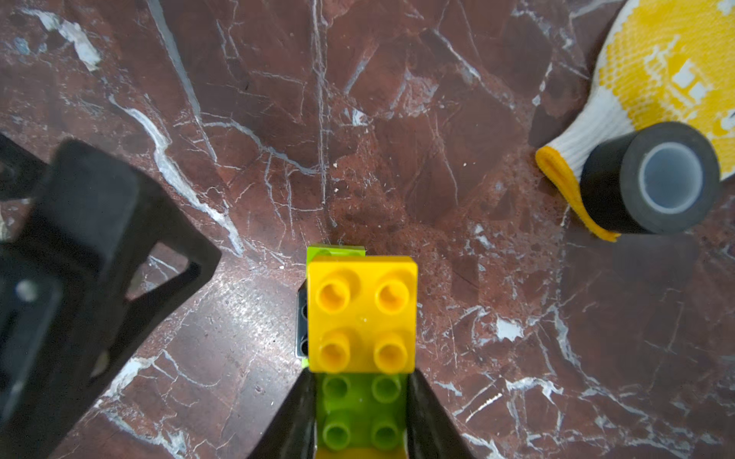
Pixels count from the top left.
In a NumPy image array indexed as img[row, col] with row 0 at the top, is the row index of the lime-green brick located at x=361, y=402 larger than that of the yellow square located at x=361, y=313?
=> yes
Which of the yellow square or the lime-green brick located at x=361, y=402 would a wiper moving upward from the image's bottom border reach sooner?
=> the lime-green brick
